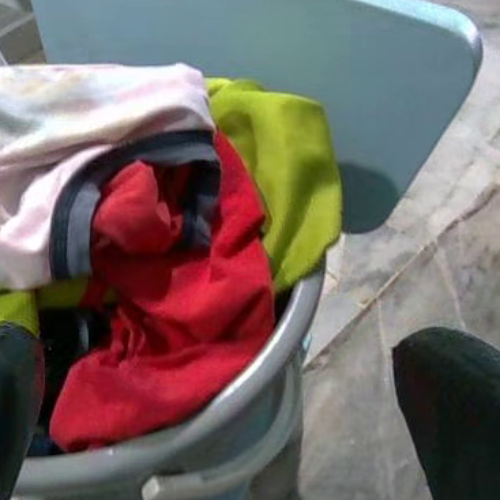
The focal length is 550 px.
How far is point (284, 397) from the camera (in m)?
0.350
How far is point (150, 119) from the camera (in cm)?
29.8
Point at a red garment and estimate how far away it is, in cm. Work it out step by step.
Location: (192, 320)
Endpoints: (109, 285), (272, 320)
Size in the image = √((272 − 109)² + (320 − 285)²) = 167 px
True size ≈ 9.1 cm
Depth = focal length × true size / size in the image = 550 × 9.1 / 167 = 30.0 cm
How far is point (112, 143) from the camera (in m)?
0.297
